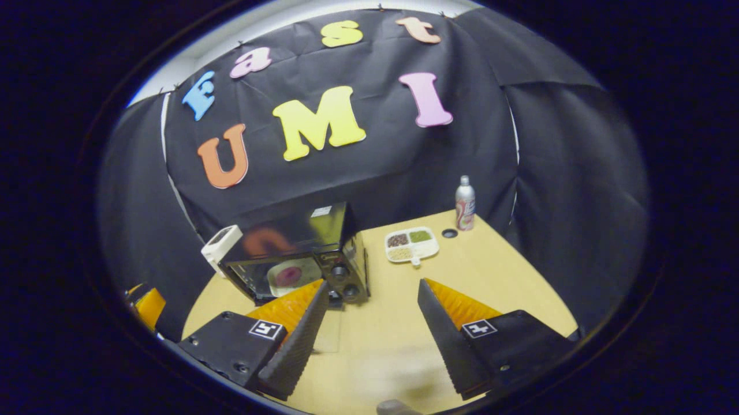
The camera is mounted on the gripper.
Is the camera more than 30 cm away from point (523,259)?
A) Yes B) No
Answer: A
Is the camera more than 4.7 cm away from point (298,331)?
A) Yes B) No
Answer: A
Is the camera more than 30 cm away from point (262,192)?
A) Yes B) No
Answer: A
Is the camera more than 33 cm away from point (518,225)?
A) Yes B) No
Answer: A
